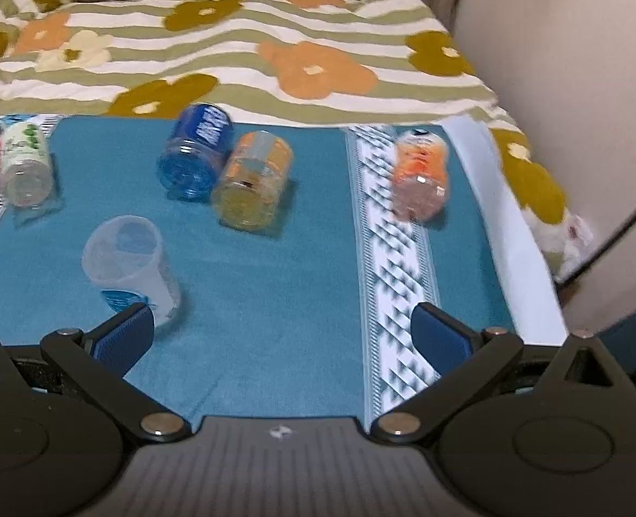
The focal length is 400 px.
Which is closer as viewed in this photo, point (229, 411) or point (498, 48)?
point (229, 411)

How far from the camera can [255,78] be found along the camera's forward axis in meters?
0.77

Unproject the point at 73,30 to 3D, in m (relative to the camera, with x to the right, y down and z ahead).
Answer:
(-0.767, -0.707, 0.948)

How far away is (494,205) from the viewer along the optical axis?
0.38 meters

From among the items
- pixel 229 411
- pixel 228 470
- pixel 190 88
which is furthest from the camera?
pixel 190 88

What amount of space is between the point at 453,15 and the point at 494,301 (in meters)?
1.36

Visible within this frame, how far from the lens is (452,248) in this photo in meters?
0.38

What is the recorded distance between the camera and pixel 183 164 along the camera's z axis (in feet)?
1.15

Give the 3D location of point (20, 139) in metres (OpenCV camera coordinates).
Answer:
(-0.316, -0.120, 0.330)

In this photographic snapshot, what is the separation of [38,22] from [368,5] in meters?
1.18

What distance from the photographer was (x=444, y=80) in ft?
2.89

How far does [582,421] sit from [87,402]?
88mm

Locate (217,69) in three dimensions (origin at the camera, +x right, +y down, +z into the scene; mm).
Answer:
(-211, -403, 777)

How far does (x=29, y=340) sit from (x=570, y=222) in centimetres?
96.5

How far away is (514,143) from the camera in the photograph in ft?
1.95

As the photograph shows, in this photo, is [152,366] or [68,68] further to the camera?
[68,68]

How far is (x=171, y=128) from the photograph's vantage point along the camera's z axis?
0.45 m

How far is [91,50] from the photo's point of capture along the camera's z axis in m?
0.90

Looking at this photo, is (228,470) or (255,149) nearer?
(228,470)

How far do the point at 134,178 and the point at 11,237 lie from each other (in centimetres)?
15.4

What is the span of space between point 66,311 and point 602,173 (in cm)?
95.0

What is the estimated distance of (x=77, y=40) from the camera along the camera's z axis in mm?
929

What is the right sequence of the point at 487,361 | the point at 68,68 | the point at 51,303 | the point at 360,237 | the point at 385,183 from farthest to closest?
the point at 68,68 > the point at 385,183 > the point at 360,237 > the point at 51,303 > the point at 487,361
